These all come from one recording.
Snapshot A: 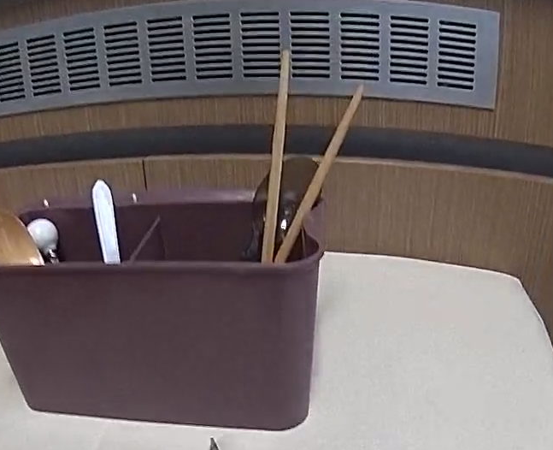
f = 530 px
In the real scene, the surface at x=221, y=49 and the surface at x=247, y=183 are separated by 115 mm, point to point.
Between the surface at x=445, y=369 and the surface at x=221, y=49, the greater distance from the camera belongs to the surface at x=221, y=49.
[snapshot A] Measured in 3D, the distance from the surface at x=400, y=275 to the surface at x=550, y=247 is 145 mm.
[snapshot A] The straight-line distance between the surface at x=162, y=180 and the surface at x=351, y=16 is 210 mm.
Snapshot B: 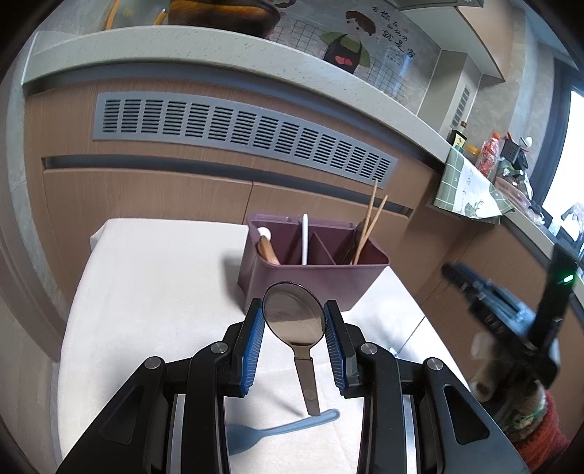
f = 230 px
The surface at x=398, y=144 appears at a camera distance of 414 mm.
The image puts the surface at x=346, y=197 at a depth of 479 mm.
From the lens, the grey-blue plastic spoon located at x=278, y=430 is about 169 mm away.
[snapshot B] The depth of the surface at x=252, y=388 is 202 mm.
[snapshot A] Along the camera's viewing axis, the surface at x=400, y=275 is 426 mm out.
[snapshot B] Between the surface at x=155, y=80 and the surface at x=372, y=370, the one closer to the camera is the surface at x=372, y=370.
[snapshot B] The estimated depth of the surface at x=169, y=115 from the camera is 259 mm.
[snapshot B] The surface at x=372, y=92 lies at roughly 302 mm from the camera.
